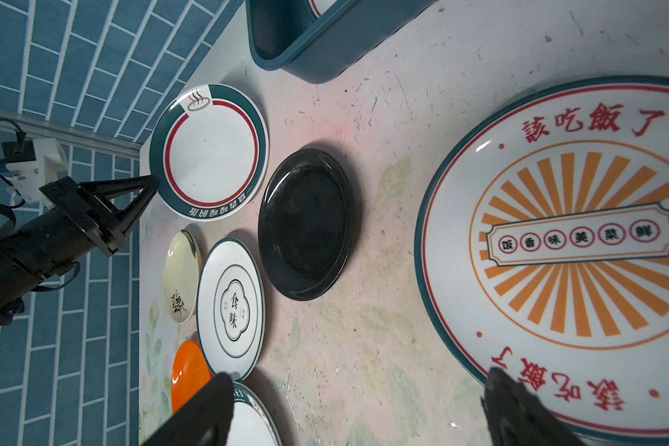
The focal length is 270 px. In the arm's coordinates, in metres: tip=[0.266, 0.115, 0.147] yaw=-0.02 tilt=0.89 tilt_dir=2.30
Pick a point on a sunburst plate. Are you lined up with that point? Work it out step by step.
Sunburst plate: at (591, 242)
Where the gripper would land if it went straight down: (469, 325)
Offset right in the image ≈ 0.070 m
Offset up in the image ≈ 0.050 m
Image right, in the arm's axes = (cos(yaw), sin(yaw)) = (cos(-0.02), sin(-0.02)) = (1.000, -0.020)
Image up, in the arm's axes = (-sin(yaw), cos(yaw)) = (0.020, 1.000)
Move = offset right × image right + offset up × image up = 0.070 × (1.000, -0.020) + 0.050 × (0.020, 1.000) = (0.071, 0.049) m
Goal = tip + move = (0.266, 0.115) + (0.071, 0.049) = (0.337, 0.164) m
Length of the move = √(0.071² + 0.049²) = 0.086 m
Lined up (within 0.02 m)? 0.086 ≥ 0.02, so no
